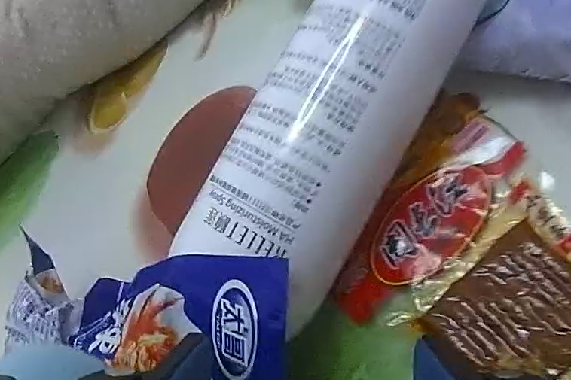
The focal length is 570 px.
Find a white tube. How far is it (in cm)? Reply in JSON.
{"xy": [294, 186], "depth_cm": 17.8}
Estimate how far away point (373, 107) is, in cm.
18.1
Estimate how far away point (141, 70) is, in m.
0.332
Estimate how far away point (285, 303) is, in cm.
17.0
